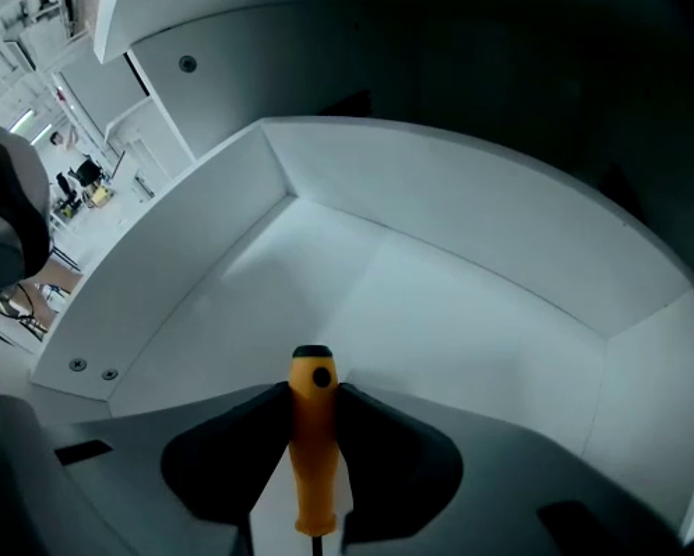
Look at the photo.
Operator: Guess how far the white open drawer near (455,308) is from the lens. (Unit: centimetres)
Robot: It's about 13.5 cm away.
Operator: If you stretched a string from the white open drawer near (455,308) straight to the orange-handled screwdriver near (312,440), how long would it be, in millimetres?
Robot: Looks like 118 mm.
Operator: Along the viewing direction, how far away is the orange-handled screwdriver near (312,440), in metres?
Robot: The orange-handled screwdriver near (312,440) sits about 0.090 m away.
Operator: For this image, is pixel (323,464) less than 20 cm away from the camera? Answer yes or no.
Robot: yes
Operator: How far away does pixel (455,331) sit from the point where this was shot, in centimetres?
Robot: 12.7 cm from the camera.
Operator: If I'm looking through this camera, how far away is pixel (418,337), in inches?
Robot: Depth: 5.1 in.
